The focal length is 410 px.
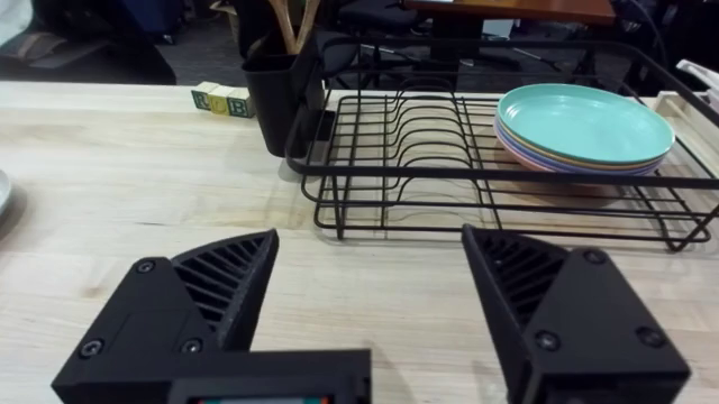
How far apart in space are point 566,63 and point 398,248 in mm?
2857

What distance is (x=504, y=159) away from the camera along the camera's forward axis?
0.493m

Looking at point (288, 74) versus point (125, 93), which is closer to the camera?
point (288, 74)

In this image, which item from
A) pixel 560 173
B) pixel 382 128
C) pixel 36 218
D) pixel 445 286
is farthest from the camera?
pixel 382 128

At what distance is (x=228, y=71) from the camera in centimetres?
286.3

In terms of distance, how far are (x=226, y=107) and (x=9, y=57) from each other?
40.68 inches

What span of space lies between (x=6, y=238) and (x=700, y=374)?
60.5 cm

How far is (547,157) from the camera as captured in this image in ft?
1.300

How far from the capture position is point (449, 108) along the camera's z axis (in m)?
0.586

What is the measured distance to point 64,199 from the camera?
44.4 centimetres

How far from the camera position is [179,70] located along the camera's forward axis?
288.9 centimetres

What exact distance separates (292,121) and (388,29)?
1893 millimetres

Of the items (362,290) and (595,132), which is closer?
(362,290)

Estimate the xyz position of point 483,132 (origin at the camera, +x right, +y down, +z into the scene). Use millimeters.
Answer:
(157, -83, 541)

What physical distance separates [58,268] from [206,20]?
3.893m

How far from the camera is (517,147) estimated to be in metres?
0.418

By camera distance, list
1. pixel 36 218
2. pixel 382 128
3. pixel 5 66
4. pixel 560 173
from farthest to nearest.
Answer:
pixel 5 66
pixel 382 128
pixel 36 218
pixel 560 173

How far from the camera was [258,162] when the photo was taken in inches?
19.51

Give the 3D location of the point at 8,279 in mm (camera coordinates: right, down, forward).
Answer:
(-314, 74, 361)

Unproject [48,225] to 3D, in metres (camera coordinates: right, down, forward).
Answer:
(-0.318, 0.029, 0.414)

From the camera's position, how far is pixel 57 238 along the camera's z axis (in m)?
0.400

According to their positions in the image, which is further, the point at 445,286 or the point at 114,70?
the point at 114,70

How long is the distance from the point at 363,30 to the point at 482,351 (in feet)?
7.014
